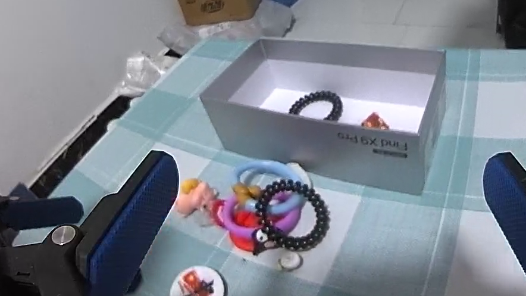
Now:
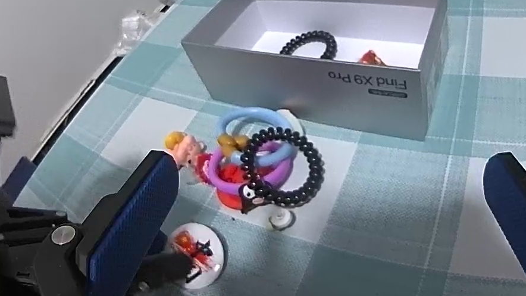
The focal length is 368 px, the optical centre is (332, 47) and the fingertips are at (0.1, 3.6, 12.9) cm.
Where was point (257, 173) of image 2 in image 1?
[270, 220]
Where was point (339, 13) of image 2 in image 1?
[345, 76]
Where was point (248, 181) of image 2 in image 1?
[261, 227]
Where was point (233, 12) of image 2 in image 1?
[246, 70]
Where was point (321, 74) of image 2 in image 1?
[330, 134]
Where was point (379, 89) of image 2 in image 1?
[382, 149]
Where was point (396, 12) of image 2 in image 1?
[398, 78]
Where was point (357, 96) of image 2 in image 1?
[361, 154]
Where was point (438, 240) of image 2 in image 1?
[431, 283]
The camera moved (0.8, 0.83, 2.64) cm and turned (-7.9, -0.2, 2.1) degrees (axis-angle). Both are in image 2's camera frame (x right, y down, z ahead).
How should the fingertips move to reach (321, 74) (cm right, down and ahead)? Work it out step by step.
In image 1: (330, 134)
Lens distortion: small
Corrected for the turn = (330, 134) rotated by (7.9, 0.2, -2.1) degrees = (334, 82)
Parallax in x = 334 - 321 = 13 px
Pixels from centre = 334 - 332 = 2 px
Depth = (focal length · move right - pixels from centre · move ahead) / parallax = (368 · 0.8 - 2 · 2.64) / 13 = (294.4 - 5.28) / 13 = 289.12 / 13 = 22.2 cm
Right of the camera = (x - centre x) · depth / focal length = (321 - 332) · 22.2 / 368 = -0.7 cm
Down from the camera = (y - centre y) · depth / focal length = (74 - 47) · 22.2 / 368 = 1.6 cm
Offset = (right, down, depth) - fingertips = (-0.7, 1.6, 22.2) - (0.1, 3.6, 12.9) = (-0.8, -2.0, 9.3) cm
Would closing now pinch that exact spot? no
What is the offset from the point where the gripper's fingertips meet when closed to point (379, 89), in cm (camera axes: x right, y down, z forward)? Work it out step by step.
In image 1: (382, 149)
Lens distortion: small
Corrected for the turn = (382, 149) rotated by (7.9, 0.2, -2.1) degrees = (385, 94)
Parallax in x = 385 - 379 = 6 px, too small to triangulate
Estimated depth ≈ 21.0 cm
Right of the camera = (x - centre x) · depth / focal length = (379 - 332) · 21.0 / 368 = 2.7 cm
Down from the camera = (y - centre y) · depth / focal length = (89 - 47) · 21.0 / 368 = 2.4 cm
Offset = (right, down, depth) - fingertips = (2.7, 2.4, 21.0) - (0.1, 3.6, 12.9) = (2.6, -1.2, 8.1) cm
Would closing now pinch that exact spot? no
